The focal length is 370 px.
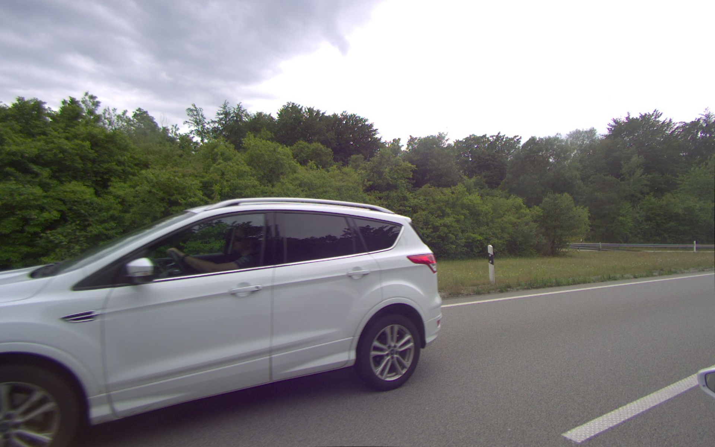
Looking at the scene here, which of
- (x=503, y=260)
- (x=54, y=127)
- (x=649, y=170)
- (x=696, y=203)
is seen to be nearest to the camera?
(x=503, y=260)

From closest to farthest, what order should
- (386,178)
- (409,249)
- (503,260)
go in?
(409,249)
(503,260)
(386,178)

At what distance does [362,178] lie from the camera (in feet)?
75.9

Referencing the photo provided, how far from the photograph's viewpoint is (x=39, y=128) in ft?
47.5

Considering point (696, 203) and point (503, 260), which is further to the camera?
point (696, 203)

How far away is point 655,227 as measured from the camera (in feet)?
159

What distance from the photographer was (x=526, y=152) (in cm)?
5579

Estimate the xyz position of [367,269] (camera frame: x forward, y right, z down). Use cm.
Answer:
(332, 6, 37)

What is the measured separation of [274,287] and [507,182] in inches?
2385

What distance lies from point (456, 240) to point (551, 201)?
97.1 feet

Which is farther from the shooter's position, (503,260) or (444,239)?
(503,260)

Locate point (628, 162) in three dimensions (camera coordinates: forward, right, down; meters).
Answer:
(57.61, 42.16, -9.63)

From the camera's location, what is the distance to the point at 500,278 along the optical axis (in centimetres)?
426

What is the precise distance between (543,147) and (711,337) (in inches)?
2221

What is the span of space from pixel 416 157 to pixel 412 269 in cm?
6120

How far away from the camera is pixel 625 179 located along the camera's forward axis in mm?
58461

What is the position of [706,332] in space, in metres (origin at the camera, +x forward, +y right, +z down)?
(5.48, 5.17, 1.53)

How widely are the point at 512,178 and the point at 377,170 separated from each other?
3975 centimetres

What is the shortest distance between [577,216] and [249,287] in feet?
104

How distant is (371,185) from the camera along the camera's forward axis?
23837 millimetres

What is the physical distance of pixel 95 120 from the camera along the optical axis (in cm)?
1689

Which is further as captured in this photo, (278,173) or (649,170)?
(649,170)

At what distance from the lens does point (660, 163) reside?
2432 inches
